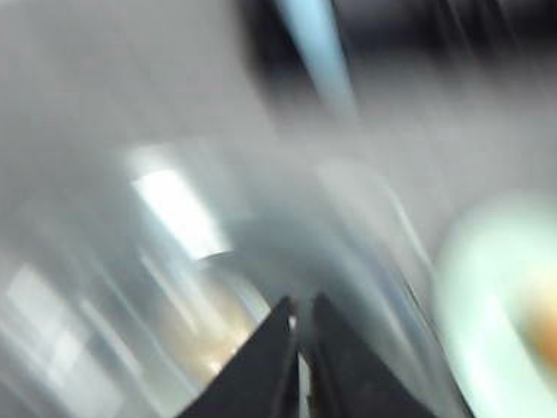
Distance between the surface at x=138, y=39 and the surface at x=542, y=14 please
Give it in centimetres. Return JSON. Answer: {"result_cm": 41.4}
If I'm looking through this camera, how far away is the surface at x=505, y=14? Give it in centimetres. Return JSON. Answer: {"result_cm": 68.0}
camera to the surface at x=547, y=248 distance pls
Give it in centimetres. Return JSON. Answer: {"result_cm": 57.2}
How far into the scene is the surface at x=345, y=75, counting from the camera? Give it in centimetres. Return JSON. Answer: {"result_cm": 63.8}
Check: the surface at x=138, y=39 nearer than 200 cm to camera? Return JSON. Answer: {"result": true}
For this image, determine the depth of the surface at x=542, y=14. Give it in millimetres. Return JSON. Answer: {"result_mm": 682}
